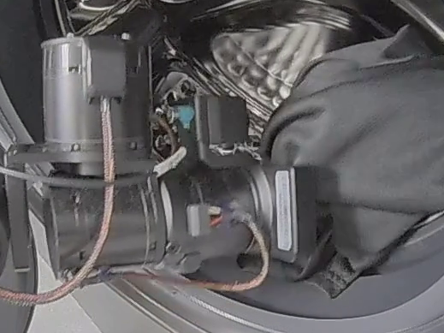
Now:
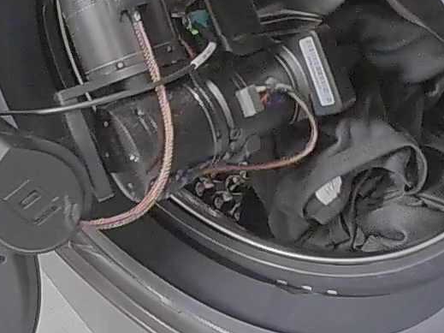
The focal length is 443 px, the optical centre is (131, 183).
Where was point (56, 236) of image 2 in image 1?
moved
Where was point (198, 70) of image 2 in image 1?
moved
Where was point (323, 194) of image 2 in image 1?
moved
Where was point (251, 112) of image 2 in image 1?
moved
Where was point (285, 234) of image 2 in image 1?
hidden
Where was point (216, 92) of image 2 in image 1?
moved
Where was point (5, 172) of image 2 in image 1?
moved
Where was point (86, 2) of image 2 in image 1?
moved
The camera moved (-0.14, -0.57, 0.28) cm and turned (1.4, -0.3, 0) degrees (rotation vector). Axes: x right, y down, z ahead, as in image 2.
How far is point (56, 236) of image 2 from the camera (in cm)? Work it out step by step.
In image 1: it moved, so can't triangulate
Depth by eye ≈ 22.3 cm
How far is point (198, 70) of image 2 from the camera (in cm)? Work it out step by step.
In image 1: it moved, so can't triangulate
Depth by eye ≈ 23.7 cm
